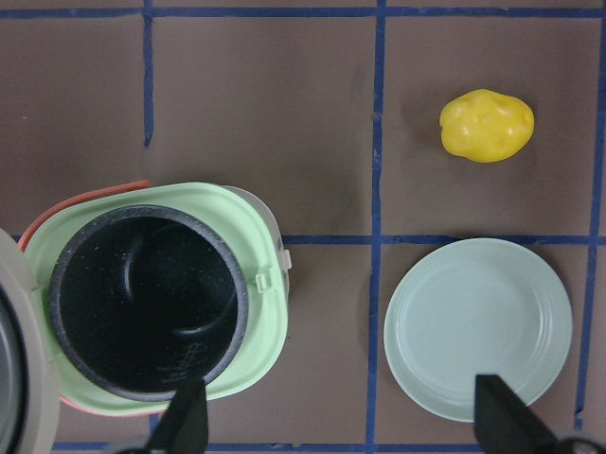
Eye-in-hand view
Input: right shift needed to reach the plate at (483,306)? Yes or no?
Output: Yes.
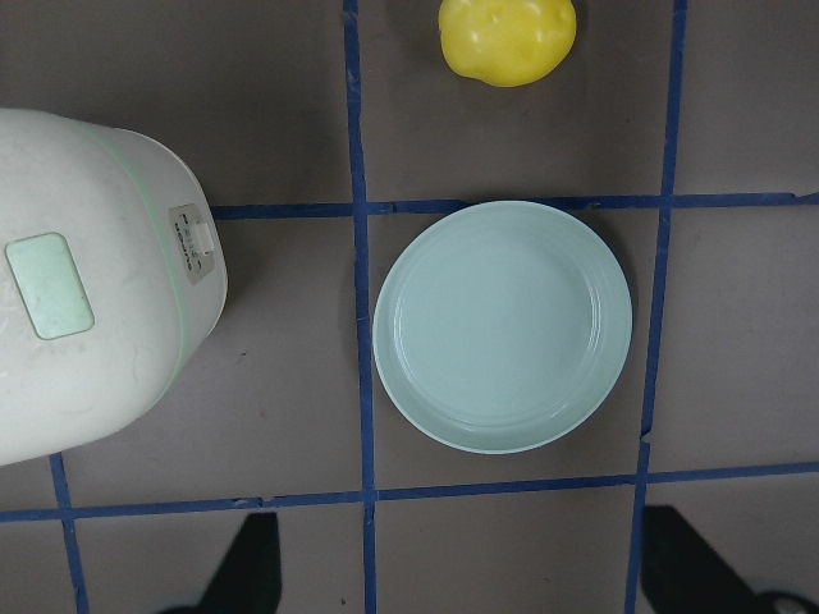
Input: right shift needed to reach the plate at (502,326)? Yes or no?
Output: Yes.
